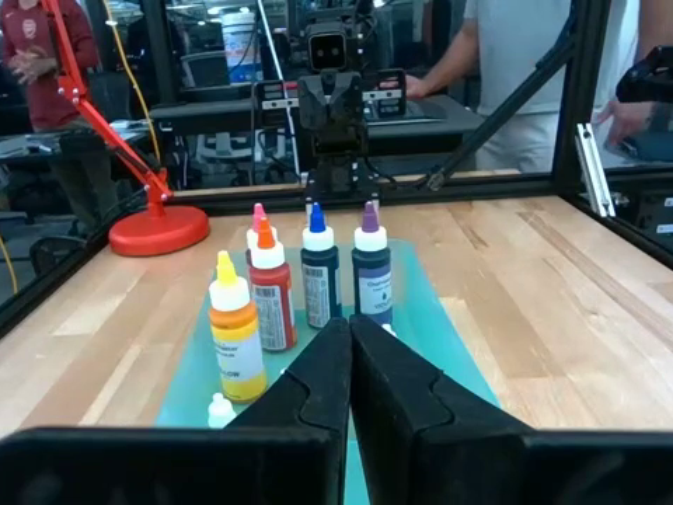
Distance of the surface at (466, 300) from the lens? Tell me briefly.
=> The surface at (466, 300) lies at roughly 46.9cm from the camera.
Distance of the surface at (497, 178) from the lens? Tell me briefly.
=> The surface at (497, 178) lies at roughly 75.4cm from the camera.
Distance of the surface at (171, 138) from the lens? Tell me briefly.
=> The surface at (171, 138) lies at roughly 105.1cm from the camera.
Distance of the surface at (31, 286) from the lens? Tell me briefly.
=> The surface at (31, 286) lies at roughly 51.8cm from the camera.
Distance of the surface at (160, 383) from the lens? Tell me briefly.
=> The surface at (160, 383) lies at roughly 37.1cm from the camera.
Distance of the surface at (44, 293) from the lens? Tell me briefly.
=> The surface at (44, 293) lies at roughly 51.8cm from the camera.
